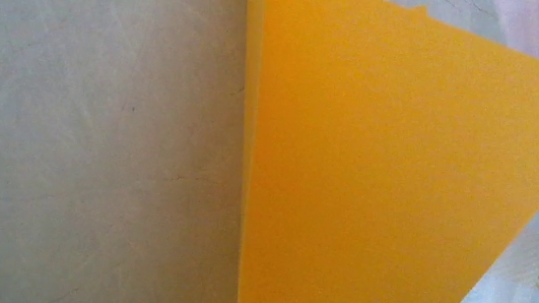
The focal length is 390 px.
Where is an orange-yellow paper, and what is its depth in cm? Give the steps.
Pixel: (400, 159)
Edges: (247, 126), (516, 233)
Apparent size = sqrt((516 - 247)^2 + (233 - 126)^2) = 289 px
True size: about 8.2 cm
Distance = focal length * true size / apparent size = 390 * 8.2 / 289 = 11.1 cm
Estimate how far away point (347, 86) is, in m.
0.10
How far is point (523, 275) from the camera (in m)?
0.46
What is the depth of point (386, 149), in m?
0.10
